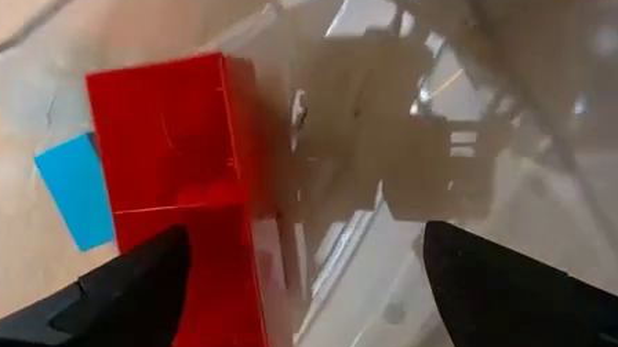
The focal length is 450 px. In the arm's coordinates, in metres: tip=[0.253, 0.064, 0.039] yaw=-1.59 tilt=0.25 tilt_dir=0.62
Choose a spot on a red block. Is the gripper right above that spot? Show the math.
Red block: pixel (186, 183)
Where the gripper would land: (319, 201)
Error right in the picture: about -0.029 m
Error up in the picture: about 0.015 m
Picture right, in the arm's axes = (cos(yaw), sin(yaw)) = (cos(-1.59), sin(-1.59)) = (-0.019, -1.000)
Picture up, in the arm's axes = (-sin(yaw), cos(yaw)) = (1.000, -0.019)
Move = error right * picture right + error up * picture up = -0.029 * (-0.019, -1.000) + 0.015 * (1.000, -0.019) = (0.016, 0.029) m
New position = tip + move = (0.253, 0.064) + (0.016, 0.029) = (0.269, 0.093) m
Length of the move = sqrt(0.016^2 + 0.029^2) = 0.033 m
Lined up (within 0.02 m)? 0.033 >= 0.02, so no
